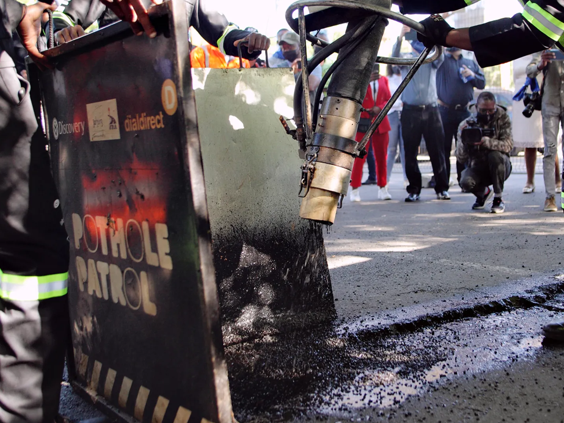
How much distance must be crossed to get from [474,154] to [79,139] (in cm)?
604

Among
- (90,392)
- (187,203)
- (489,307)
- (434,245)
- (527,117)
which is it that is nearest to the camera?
(187,203)

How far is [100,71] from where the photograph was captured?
2072mm

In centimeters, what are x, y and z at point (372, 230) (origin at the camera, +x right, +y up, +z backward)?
(89, -18, -645)

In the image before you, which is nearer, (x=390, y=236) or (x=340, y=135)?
(x=340, y=135)

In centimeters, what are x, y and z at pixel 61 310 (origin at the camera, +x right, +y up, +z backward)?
(-67, -30, -213)

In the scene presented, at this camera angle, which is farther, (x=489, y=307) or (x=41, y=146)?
(x=489, y=307)

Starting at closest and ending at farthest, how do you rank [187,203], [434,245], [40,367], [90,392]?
[187,203], [40,367], [90,392], [434,245]

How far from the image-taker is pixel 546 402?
223 cm

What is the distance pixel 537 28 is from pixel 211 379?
1767mm

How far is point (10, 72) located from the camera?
1.95 meters

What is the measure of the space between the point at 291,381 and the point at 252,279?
660 millimetres

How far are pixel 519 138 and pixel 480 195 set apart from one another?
13.1ft

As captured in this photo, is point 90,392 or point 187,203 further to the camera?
point 90,392

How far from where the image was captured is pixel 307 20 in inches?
111

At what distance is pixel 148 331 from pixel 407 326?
61.2 inches

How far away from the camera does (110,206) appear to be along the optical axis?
7.08 ft

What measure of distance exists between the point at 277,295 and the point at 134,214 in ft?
4.24

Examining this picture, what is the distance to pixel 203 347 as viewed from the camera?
5.76 ft

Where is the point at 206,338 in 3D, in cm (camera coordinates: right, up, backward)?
(-19, -32, -174)

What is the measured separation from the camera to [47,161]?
2102 millimetres

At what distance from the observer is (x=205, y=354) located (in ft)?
5.74

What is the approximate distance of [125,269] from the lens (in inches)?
82.9
